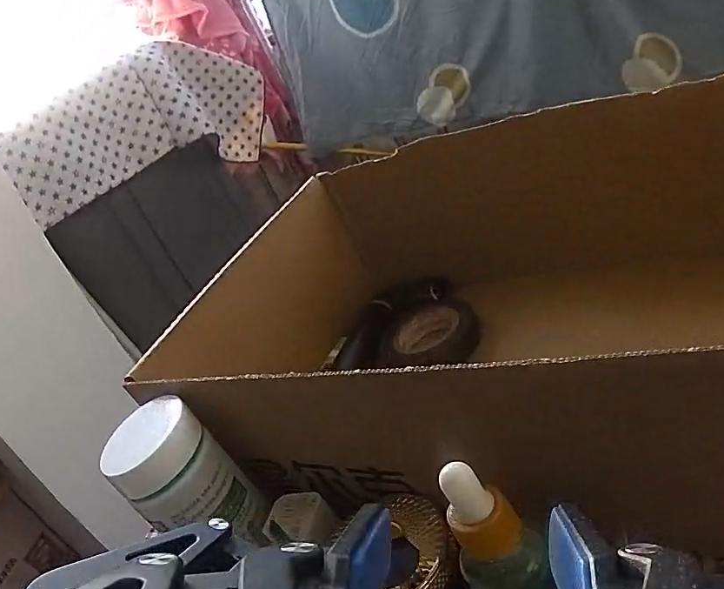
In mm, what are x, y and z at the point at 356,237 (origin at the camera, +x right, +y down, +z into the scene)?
(-4, -41, 461)

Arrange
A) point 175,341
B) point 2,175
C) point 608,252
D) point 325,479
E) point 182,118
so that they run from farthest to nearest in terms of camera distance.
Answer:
point 182,118
point 2,175
point 608,252
point 175,341
point 325,479

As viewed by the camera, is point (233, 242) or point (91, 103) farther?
point (233, 242)

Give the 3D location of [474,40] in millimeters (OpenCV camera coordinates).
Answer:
(261, -646, 1539)

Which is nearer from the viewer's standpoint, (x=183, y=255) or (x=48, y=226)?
(x=48, y=226)

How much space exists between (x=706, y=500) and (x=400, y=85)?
165.1cm

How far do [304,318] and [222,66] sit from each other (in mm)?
1138

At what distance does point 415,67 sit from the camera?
1655 mm

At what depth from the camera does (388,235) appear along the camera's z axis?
44.7cm

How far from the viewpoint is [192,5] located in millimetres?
1728

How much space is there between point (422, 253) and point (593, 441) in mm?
269

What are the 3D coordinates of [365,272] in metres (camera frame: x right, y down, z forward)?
(0.002, -0.016, 0.466)

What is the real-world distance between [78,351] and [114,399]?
10.6cm

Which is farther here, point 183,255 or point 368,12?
point 368,12

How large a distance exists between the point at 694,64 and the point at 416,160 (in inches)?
49.46

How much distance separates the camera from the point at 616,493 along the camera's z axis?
197mm

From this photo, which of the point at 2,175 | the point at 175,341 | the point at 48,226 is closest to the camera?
the point at 175,341

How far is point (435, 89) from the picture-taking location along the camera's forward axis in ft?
5.479

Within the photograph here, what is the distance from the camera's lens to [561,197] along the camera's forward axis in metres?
0.367

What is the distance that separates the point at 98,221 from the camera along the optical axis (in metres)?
1.133

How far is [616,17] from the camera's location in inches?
52.70

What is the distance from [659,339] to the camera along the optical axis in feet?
0.999

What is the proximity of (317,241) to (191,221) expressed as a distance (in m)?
0.939
